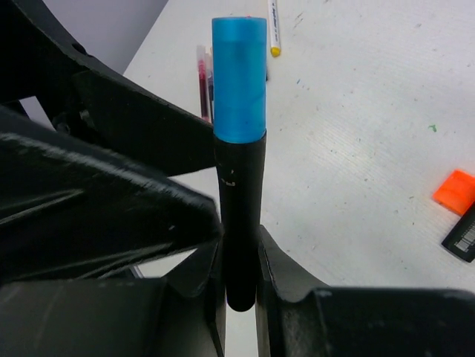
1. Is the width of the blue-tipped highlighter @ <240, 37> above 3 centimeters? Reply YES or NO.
NO.
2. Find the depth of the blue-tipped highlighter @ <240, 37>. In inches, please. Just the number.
2.7
